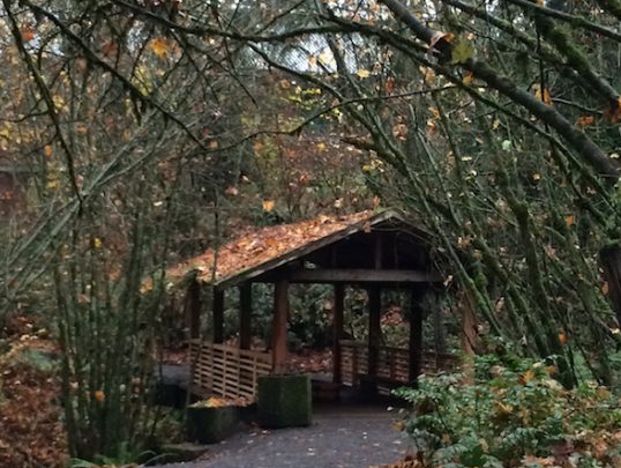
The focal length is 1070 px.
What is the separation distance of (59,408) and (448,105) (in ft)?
39.4

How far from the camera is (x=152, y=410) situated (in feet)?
69.0

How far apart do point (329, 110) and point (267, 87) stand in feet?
33.6

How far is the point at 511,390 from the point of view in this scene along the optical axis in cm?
883

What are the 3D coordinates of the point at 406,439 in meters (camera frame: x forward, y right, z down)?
(16.87, 1.53, 3.27)

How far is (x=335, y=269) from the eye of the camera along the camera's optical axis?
21353mm

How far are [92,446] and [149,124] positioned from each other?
20.5 feet

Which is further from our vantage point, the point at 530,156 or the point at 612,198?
the point at 530,156

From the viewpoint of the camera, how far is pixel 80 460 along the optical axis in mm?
18096

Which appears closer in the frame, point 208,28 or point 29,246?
point 208,28

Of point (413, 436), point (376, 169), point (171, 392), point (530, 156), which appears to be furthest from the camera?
point (171, 392)

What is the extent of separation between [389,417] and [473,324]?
4.53 meters

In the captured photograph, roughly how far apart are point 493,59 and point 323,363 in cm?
1970

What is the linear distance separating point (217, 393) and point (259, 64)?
7.16 metres

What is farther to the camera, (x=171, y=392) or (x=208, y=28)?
(x=171, y=392)

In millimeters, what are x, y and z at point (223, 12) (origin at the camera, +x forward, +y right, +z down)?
(13020, -1031, -2654)

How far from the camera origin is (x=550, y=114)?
6.09 meters

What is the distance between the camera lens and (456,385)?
10367 mm

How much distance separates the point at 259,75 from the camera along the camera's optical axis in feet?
55.6

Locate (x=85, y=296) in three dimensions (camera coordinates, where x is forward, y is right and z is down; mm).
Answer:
(18909, -3856, 1082)

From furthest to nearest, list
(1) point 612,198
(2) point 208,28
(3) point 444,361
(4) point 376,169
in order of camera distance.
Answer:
(3) point 444,361 → (4) point 376,169 → (2) point 208,28 → (1) point 612,198

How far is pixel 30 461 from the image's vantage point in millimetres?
18127

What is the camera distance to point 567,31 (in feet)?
24.1
